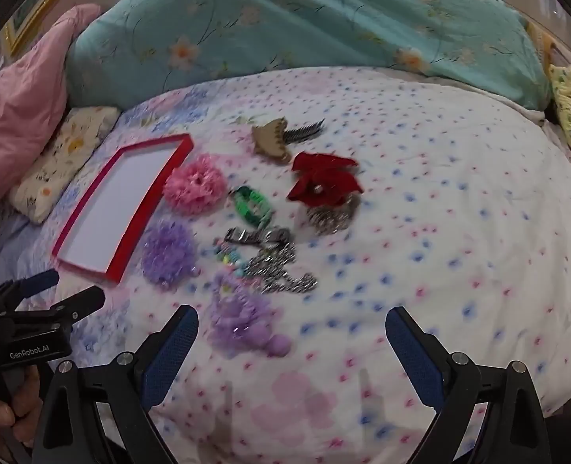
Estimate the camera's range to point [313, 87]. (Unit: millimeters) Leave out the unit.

475

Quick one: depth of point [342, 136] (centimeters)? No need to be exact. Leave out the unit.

36

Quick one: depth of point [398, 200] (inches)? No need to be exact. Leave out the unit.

10

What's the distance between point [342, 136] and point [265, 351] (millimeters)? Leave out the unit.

322

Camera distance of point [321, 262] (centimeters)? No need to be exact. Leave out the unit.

23

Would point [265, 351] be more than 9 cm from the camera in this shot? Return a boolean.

true

